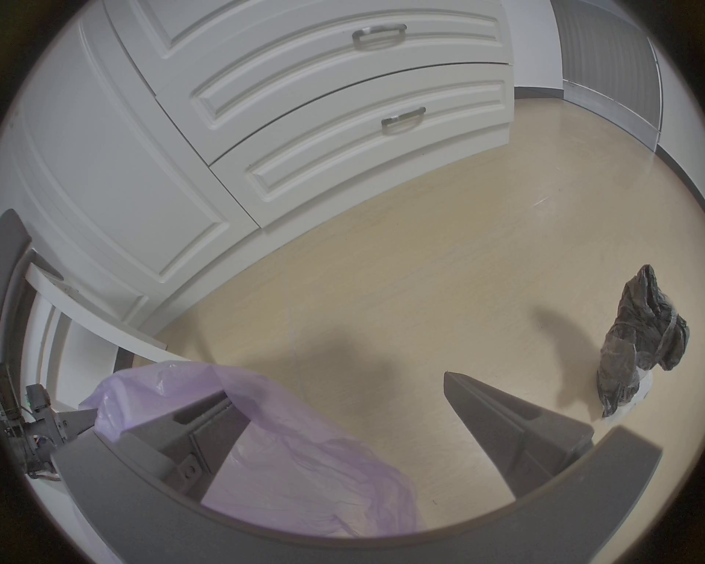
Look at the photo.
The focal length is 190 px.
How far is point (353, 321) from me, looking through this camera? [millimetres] 303
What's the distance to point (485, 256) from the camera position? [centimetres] 27.9
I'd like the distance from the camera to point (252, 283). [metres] 0.456
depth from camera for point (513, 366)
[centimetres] 18.5
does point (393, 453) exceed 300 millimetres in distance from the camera No
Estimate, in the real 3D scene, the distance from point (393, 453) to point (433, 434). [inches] 2.1
